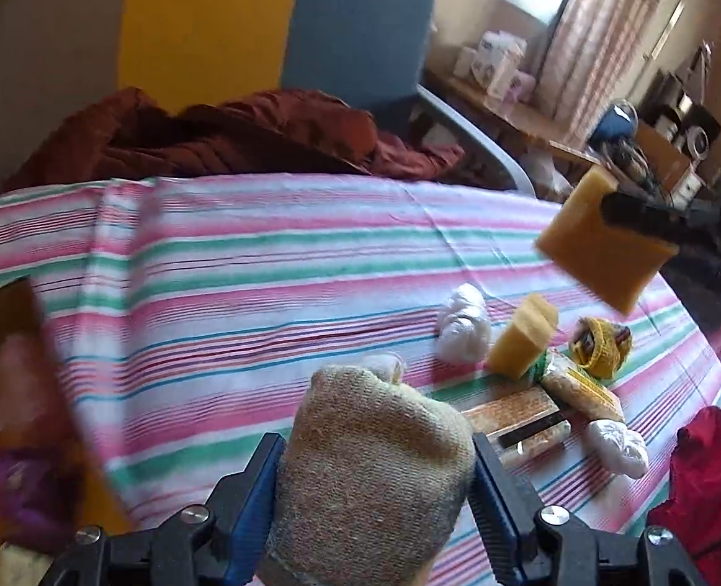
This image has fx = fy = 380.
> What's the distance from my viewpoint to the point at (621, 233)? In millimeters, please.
154
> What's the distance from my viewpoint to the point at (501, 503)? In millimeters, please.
75
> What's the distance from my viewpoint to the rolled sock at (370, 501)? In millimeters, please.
81
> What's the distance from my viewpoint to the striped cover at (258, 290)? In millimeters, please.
289
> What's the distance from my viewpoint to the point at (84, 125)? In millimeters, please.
382
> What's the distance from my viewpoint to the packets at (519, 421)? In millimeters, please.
244
